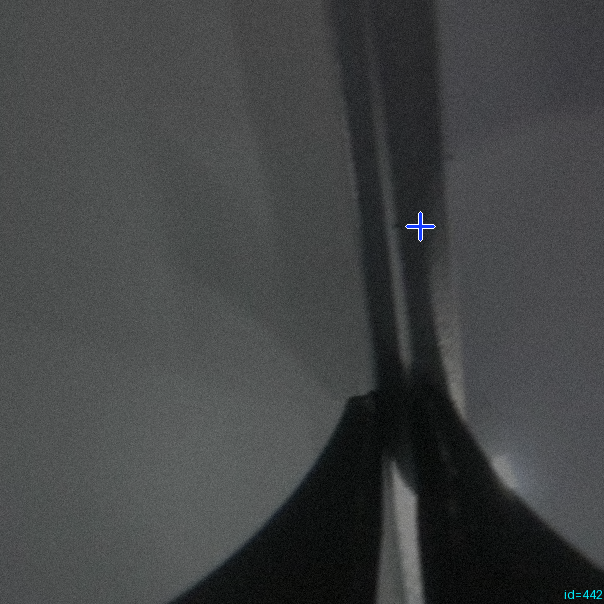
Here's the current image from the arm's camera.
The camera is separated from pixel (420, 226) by 4.6 in.
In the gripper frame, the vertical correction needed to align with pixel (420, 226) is 1.7 in up.
